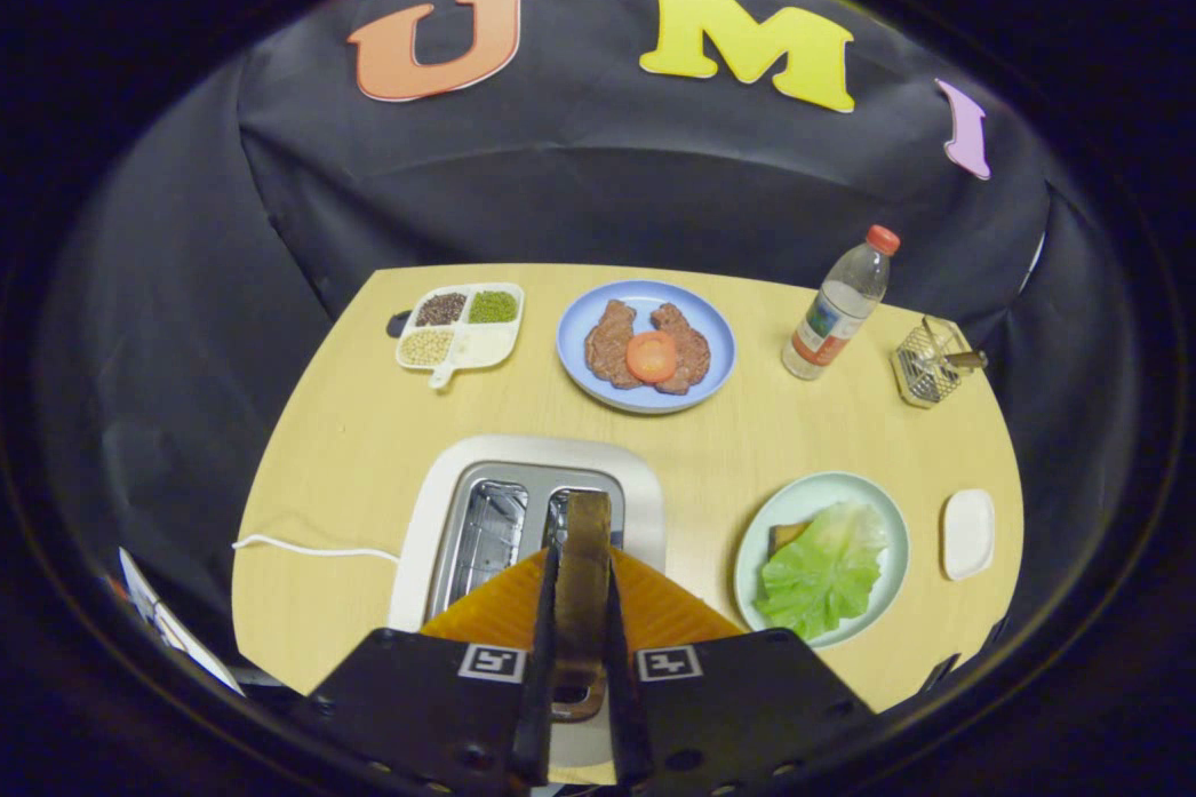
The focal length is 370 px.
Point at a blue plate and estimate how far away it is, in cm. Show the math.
Position in the image: (574, 317)
Edges: (559, 320), (731, 371)
Size in pixels = sqrt((731 - 559)**2 + (371 - 320)**2) = 179 px
Physical size ~ 21.2 cm
Depth = focal length * physical size / size in pixels = 370 * 21.2 / 179 = 43.8 cm
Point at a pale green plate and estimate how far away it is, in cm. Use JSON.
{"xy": [877, 505], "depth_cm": 27.2}
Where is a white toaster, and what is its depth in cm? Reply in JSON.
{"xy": [643, 471], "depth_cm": 16.8}
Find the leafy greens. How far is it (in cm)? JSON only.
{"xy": [826, 568], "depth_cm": 23.3}
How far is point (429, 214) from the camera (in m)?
0.547
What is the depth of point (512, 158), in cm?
46.7
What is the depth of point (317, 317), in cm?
67.8
